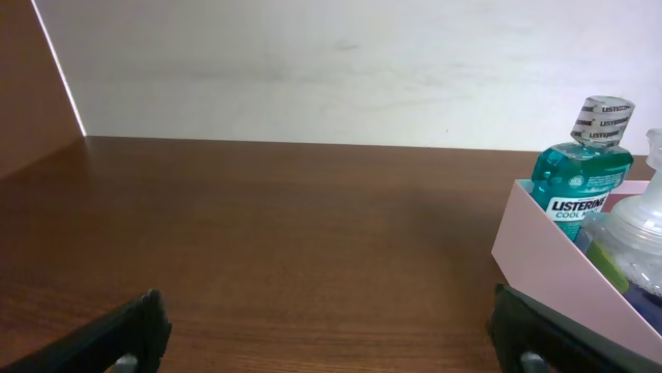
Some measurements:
The distance between the lens and the teal bottle at pixel (582,166) is 267 mm.
Measured left/right from the fingertips, the teal bottle at pixel (582,166) sits 202 mm right.
